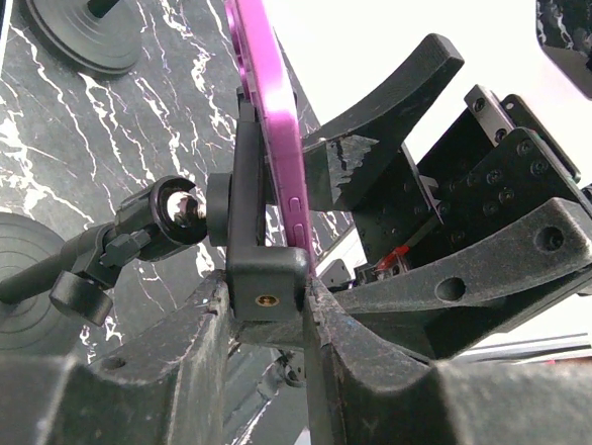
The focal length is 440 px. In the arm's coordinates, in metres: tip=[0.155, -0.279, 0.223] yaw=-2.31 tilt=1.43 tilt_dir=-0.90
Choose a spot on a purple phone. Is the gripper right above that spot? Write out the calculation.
Purple phone: pixel (267, 86)
Spot straight below the gripper: (13, 361)
Offset right in the picture ~ -0.049 m, after correcting for the viewing angle (in raw pixels, the point is right of the landing spot)
Offset up in the picture ~ 0.024 m
Picture right, in the arm's axes = (cos(yaw), sin(yaw)) = (cos(-2.31), sin(-2.31)) = (-0.674, -0.739)
Picture up, in the arm's axes = (-sin(yaw), cos(yaw)) = (0.739, -0.674)
Move = offset right * picture right + offset up * picture up = -0.049 * (-0.674, -0.739) + 0.024 * (0.739, -0.674) = (0.051, 0.020) m
New position = tip + move = (0.155, -0.279) + (0.051, 0.020) = (0.206, -0.259) m
Length of the move = sqrt(0.051**2 + 0.020**2) = 0.055 m
Lined up (within 0.02 m)? 0.055 >= 0.02, so no
